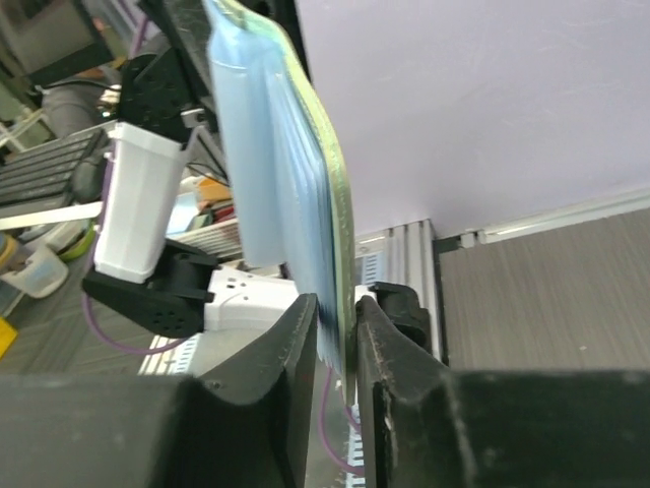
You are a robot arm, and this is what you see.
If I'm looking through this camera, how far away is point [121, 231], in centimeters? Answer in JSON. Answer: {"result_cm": 41.6}
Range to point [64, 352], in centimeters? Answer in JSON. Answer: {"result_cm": 261.5}
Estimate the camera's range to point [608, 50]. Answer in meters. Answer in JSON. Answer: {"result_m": 0.578}
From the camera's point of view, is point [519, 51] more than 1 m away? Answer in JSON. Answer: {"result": false}
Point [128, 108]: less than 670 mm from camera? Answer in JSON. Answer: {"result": true}
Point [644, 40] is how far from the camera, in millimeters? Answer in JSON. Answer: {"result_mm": 564}
